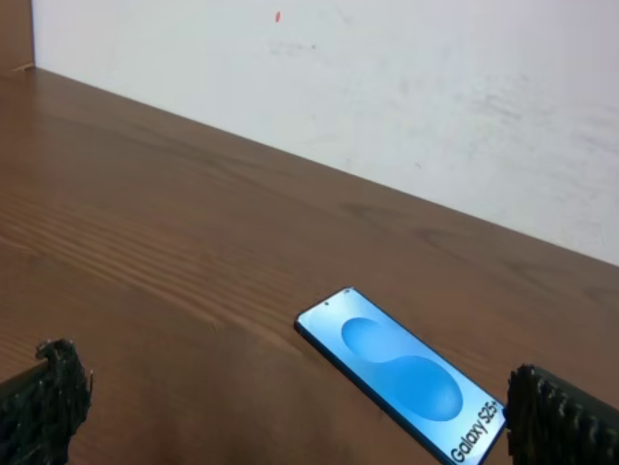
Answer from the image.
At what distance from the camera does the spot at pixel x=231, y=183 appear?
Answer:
501 millimetres.
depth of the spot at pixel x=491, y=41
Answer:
506 millimetres.
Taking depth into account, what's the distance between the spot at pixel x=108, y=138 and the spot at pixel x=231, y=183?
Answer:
157 millimetres.
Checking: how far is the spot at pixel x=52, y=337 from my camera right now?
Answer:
273 millimetres.
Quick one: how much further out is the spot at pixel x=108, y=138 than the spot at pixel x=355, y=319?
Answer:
155 millimetres.
